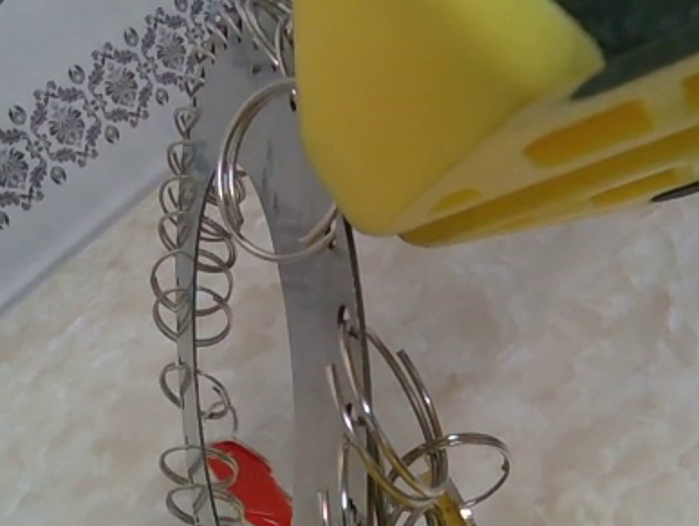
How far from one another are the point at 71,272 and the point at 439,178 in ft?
1.781

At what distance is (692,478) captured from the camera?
0.963 feet

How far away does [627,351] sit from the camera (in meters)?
0.352

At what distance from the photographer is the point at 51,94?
57.1 centimetres

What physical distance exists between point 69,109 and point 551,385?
0.442 m

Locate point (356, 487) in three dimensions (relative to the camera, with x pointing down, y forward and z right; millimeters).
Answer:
(27, 84, 1)

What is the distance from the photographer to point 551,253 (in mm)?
419

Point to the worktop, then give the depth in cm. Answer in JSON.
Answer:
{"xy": [654, 427], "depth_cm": 31.7}

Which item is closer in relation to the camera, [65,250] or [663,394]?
[663,394]

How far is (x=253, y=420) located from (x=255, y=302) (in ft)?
0.317

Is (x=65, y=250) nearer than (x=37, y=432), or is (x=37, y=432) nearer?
(x=37, y=432)

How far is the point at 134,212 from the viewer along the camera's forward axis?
59.1cm

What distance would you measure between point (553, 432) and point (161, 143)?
461mm

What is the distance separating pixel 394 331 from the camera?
16.05 inches

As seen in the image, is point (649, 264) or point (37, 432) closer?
point (649, 264)

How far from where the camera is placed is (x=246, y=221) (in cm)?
53.4

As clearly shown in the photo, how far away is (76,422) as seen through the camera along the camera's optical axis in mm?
424

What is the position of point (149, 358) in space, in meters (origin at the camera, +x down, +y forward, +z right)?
(0.061, 0.449, -0.127)
